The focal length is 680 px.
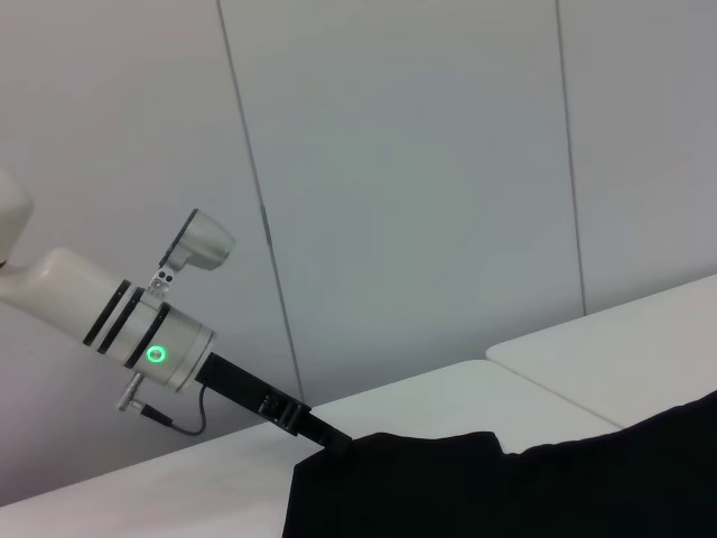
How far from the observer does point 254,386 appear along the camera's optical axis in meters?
0.51

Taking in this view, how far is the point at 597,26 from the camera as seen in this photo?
815 millimetres

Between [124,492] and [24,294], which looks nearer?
[24,294]

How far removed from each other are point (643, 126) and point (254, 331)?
547 millimetres

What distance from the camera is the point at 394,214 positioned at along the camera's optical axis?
0.80 metres

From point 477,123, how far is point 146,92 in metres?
0.37

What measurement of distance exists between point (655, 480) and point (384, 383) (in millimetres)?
394

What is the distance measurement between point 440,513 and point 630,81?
0.60 metres

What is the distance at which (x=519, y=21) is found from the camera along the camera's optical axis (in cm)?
78.8

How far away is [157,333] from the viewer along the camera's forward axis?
46.9 cm

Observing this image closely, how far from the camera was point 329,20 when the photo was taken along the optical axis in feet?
2.40

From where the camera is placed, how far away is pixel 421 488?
0.54 m

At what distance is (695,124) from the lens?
88.4 cm

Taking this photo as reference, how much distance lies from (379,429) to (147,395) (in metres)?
0.28

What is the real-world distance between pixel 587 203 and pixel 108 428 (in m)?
0.63

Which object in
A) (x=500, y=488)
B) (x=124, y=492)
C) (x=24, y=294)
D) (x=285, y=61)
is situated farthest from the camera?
(x=285, y=61)

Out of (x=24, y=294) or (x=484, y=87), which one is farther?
(x=484, y=87)

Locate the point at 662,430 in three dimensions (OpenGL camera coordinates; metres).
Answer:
(0.243, -0.131, -0.560)

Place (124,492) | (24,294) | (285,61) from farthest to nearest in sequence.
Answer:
(285,61), (124,492), (24,294)

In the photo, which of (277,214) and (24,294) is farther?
(277,214)

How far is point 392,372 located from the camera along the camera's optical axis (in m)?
0.85

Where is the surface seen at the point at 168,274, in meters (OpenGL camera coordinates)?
(-0.144, -0.002, -0.500)

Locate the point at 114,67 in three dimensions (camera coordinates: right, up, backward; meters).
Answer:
(-0.250, 0.203, -0.685)
